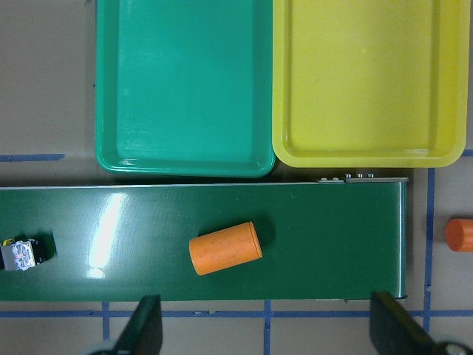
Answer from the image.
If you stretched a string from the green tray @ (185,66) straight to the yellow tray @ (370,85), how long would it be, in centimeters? Roughly 27.1 cm.
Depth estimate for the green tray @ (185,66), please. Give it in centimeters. It's roughly 49.6 cm from the lens.
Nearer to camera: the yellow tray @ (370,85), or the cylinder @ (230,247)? That would be the cylinder.
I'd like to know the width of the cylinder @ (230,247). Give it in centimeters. 4.6 cm, roughly.
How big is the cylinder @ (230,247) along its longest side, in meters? It's about 0.085 m long.
